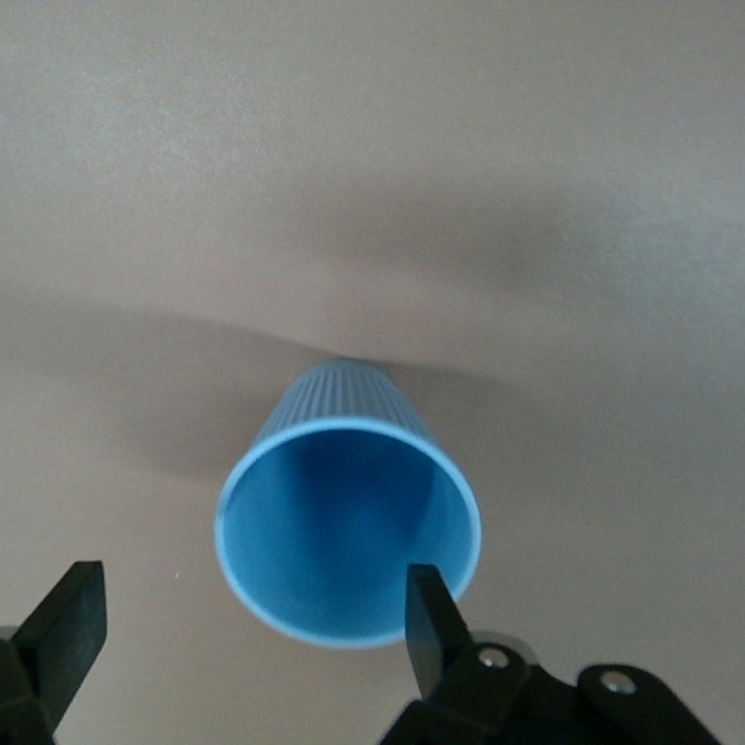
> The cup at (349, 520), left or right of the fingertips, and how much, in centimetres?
3.6 centimetres to the right.
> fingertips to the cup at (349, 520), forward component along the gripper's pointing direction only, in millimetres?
Roughly 101 millimetres.
